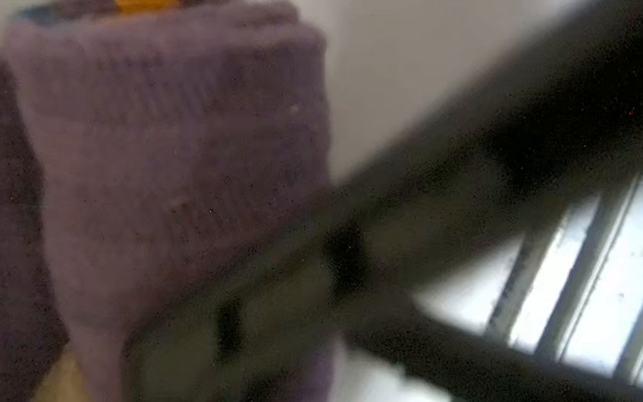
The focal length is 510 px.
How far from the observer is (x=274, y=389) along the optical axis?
0.079 m

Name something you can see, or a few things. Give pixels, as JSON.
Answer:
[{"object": "tight roll", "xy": [170, 148]}]

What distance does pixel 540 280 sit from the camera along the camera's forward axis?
0.144 meters

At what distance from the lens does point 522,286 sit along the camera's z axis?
14.3 centimetres

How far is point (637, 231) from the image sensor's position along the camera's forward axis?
0.509 ft
